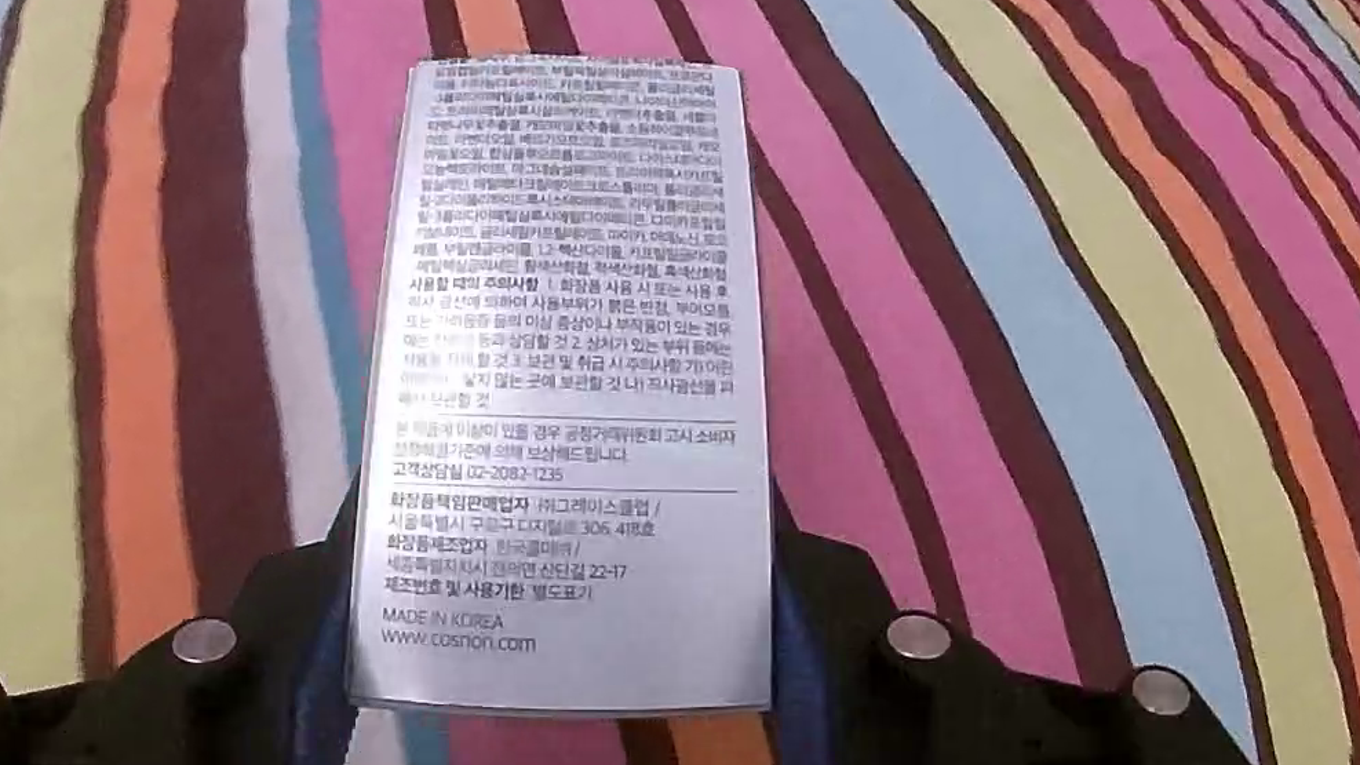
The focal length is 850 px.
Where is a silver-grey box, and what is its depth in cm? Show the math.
Position in the image: (567, 378)
Edges: (371, 387), (765, 387)
Size in pixels = 765 - 371 = 394 px
Actual size ~ 4.4 cm
Distance = focal length * actual size / size in pixels = 850 * 4.4 / 394 = 9.5 cm
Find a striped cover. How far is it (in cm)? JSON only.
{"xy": [36, 155], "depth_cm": 19.8}
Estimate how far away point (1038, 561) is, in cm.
14.8
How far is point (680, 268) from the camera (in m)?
0.099
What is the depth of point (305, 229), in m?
0.186
